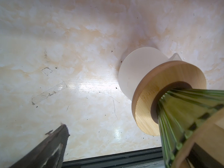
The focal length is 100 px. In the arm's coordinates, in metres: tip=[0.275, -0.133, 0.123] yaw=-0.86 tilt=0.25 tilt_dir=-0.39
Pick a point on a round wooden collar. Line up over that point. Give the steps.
Round wooden collar: at (147, 99)
Spot straight below the gripper: (101, 78)
Gap right in the picture ≈ 0.041 m
Gap up in the picture ≈ 0.014 m, after correcting for the viewing angle (in raw pixels, the point is below the landing spot)
Picture right, in the arm's axes = (cos(yaw), sin(yaw)) = (cos(-0.86), sin(-0.86)) = (0.652, -0.758)
Picture up, in the arm's axes = (-sin(yaw), cos(yaw)) = (0.758, 0.652)
Move = gap right × picture right + gap up × picture up = 0.041 × (0.652, -0.758) + 0.014 × (0.758, 0.652) = (0.037, -0.022) m
New position = tip + move = (0.275, -0.133) + (0.037, -0.022) = (0.312, -0.155) m
Length of the move = √(0.037² + (-0.022)²) = 0.043 m
Lined up already (within 0.02 m)? 0.043 ≥ 0.02, so no
